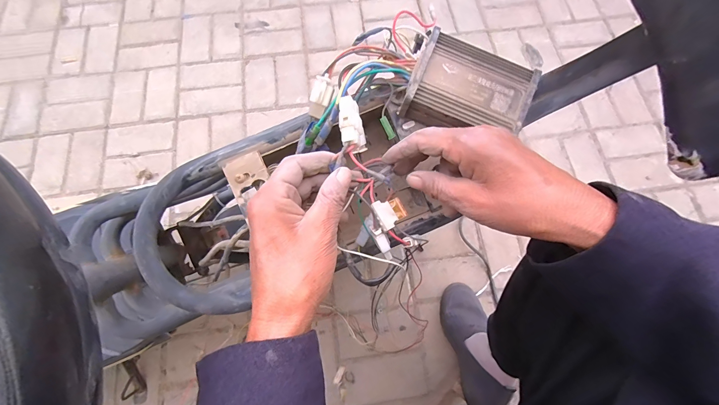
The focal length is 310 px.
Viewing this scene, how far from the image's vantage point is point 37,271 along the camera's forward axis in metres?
0.14

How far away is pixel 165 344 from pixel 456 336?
67.8 cm

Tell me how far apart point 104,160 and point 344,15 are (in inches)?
34.09

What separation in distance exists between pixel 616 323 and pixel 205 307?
0.36 meters

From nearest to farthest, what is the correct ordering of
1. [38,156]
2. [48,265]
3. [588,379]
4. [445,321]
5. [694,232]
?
[48,265]
[694,232]
[588,379]
[445,321]
[38,156]

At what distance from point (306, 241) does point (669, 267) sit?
0.23 meters

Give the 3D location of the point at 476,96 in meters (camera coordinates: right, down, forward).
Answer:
(0.103, -0.094, 0.270)

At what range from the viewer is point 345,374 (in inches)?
28.02

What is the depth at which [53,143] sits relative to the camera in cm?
89.9

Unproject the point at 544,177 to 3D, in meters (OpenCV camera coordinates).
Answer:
(0.122, -0.017, 0.203)

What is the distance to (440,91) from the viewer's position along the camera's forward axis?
26.9 centimetres

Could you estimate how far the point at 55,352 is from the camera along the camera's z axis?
0.433 ft

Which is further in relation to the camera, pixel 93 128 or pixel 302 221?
pixel 93 128

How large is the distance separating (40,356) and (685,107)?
0.36 metres

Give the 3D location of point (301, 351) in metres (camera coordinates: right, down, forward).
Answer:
(-0.037, 0.095, 0.195)

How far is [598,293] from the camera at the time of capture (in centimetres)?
22.7

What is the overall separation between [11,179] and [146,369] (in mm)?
746

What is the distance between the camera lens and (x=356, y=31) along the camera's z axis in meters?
1.01

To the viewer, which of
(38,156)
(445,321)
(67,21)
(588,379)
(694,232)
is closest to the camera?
(694,232)

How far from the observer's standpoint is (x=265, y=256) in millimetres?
204

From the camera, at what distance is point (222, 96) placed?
93.7cm

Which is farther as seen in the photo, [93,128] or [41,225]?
[93,128]

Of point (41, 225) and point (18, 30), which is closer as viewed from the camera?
point (41, 225)
